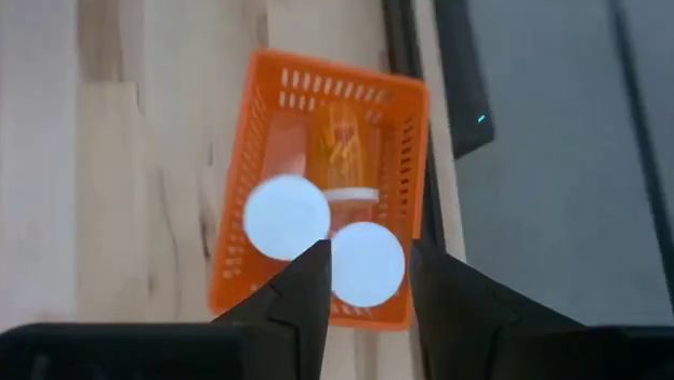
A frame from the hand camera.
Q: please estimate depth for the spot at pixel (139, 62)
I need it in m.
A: 0.248 m.
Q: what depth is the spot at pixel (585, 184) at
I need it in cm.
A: 132.9 cm.
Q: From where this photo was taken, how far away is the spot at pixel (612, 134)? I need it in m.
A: 1.389 m.
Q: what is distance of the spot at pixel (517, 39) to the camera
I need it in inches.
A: 53.7 in.
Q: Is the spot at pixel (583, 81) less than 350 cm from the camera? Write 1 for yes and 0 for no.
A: 1
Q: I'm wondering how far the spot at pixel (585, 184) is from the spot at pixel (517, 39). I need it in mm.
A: 616 mm.
